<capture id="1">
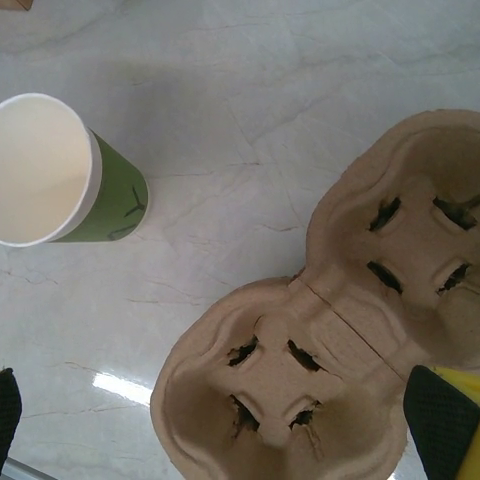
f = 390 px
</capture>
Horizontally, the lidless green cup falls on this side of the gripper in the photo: left
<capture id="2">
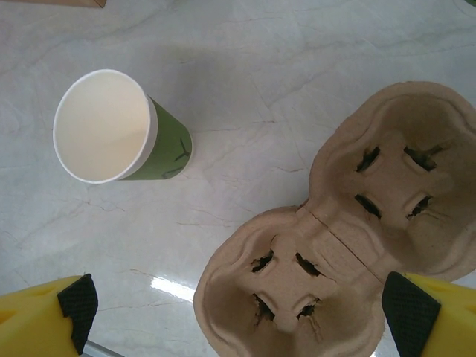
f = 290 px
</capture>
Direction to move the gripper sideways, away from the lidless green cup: right.
